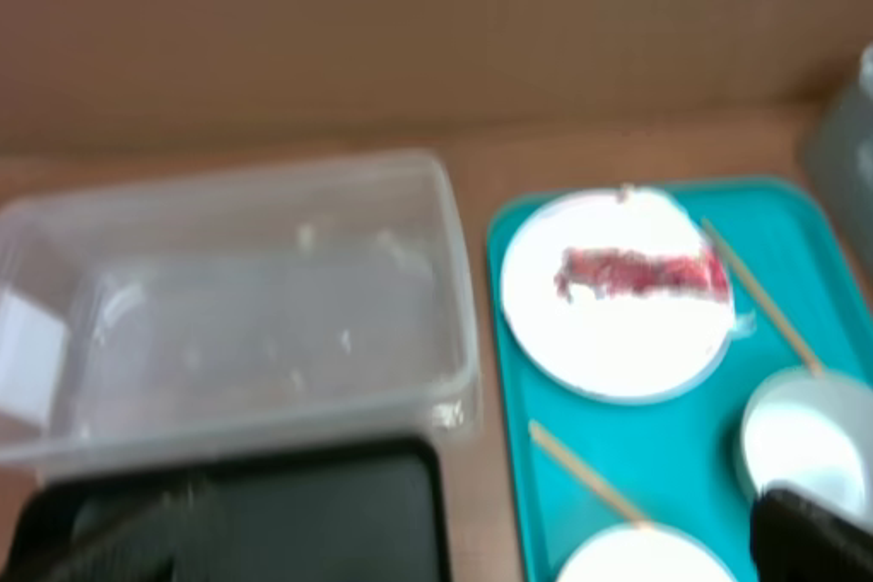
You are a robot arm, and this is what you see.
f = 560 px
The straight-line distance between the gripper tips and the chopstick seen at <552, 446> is 32.6 cm.
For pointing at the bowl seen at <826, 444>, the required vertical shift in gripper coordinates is down.
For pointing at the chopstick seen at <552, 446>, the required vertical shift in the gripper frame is down.
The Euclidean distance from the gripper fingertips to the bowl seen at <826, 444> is 40.6 cm.
